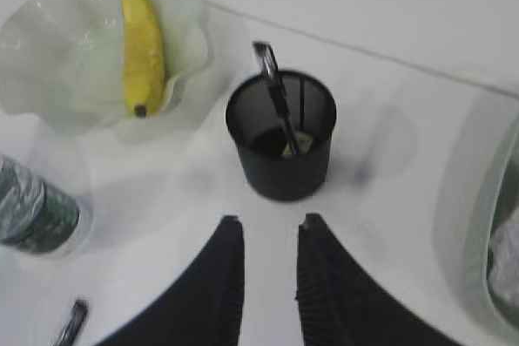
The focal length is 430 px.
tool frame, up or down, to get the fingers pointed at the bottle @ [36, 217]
Down.

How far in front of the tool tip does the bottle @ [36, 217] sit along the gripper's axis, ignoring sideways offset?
17.8 centimeters.

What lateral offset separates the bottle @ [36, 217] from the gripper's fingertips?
17.4 centimeters to the left.

